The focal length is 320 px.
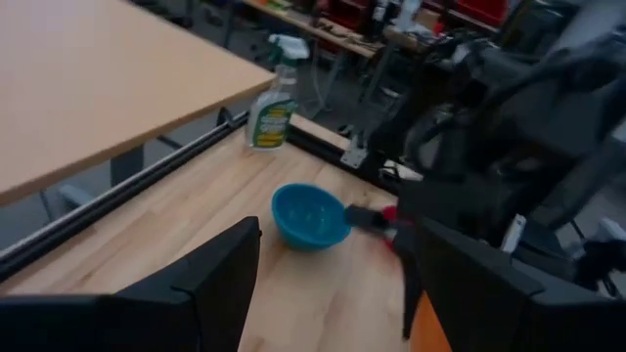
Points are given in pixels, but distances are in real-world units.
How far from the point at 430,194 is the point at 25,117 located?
2.223 ft

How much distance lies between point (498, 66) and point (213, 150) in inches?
23.63

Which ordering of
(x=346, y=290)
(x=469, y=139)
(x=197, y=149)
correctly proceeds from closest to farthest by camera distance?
(x=469, y=139)
(x=346, y=290)
(x=197, y=149)

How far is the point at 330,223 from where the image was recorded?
611mm

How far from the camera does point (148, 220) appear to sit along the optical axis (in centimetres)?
51.8

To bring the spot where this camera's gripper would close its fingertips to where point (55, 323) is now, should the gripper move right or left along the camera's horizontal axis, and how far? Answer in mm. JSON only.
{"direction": "left", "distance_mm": 39}

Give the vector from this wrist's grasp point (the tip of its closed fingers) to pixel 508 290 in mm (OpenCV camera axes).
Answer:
(29, 4, -46)

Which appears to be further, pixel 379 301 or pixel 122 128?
pixel 122 128

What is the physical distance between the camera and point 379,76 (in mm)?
3014

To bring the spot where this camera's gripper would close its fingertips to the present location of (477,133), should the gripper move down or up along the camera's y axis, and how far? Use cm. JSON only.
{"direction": "up", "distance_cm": 5.7}

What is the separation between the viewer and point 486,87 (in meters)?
0.274

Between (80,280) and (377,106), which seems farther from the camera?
(377,106)

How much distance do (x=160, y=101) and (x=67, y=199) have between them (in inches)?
13.42

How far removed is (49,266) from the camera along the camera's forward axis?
1.348 feet

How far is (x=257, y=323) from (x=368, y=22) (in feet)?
10.998

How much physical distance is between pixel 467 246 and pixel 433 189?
19.2 centimetres

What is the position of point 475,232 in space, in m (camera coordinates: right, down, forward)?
(0.128, 0.042, 0.252)

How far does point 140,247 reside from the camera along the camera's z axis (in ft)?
1.562

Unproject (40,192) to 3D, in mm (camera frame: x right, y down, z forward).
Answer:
(-419, 20, 477)

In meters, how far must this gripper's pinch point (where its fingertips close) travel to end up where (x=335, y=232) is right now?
0.482

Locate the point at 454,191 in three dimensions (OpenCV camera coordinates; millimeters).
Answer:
(114, 10, 260)

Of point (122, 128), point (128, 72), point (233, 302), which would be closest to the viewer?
point (233, 302)

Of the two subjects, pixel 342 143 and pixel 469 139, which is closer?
pixel 469 139

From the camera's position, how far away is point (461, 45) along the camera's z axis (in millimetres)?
435

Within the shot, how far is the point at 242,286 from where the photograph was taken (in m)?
0.085

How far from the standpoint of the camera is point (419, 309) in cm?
26.4

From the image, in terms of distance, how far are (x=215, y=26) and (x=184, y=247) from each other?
3.992m
